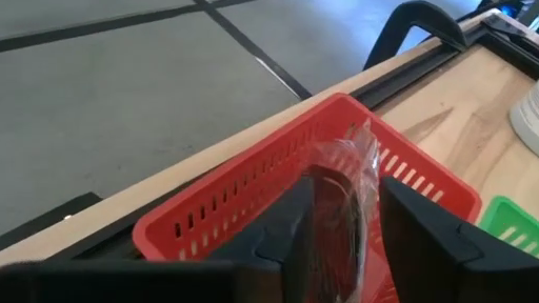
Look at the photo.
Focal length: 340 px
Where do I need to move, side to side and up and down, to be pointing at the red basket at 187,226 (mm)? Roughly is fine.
72 mm to the left and 42 mm down
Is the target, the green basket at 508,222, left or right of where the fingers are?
right
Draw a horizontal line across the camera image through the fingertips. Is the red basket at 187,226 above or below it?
below
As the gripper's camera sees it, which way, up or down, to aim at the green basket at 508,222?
down
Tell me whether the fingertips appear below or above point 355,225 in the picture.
above
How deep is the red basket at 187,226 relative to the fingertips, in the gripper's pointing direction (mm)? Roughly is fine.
about 37 mm
